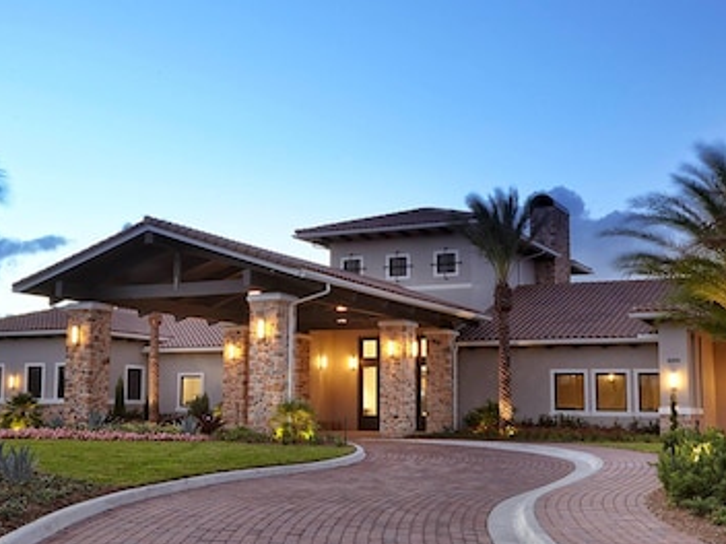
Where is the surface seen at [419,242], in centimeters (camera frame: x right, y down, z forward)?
(200, -108, 3305)

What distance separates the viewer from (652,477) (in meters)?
15.6

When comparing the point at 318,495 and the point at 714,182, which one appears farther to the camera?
the point at 714,182

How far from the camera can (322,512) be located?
1148 cm

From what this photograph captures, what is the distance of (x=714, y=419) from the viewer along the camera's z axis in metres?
27.7

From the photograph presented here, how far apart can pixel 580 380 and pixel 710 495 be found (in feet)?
58.1

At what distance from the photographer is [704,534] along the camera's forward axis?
32.4 feet

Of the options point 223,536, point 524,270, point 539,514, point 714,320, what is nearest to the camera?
point 223,536

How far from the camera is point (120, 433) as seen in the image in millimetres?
21677

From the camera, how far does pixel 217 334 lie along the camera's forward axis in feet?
112

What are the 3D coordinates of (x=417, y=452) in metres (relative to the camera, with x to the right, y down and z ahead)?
(1.22, 4.10, 21.05)

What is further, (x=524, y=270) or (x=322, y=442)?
(x=524, y=270)

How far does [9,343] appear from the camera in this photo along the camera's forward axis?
110ft

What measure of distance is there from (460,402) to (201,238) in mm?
11989

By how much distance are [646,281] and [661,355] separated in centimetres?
703

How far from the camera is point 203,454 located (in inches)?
670

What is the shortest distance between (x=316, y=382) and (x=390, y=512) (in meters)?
20.3

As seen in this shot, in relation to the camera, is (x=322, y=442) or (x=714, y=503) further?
(x=322, y=442)

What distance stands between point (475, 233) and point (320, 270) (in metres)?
7.38

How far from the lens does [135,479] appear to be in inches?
518

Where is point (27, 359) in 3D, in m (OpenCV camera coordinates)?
(-12.46, 3.27, 33.17)

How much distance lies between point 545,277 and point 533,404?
7.70 meters

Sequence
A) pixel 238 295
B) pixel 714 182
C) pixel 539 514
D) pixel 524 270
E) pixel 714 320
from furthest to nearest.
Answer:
1. pixel 524 270
2. pixel 238 295
3. pixel 714 320
4. pixel 714 182
5. pixel 539 514
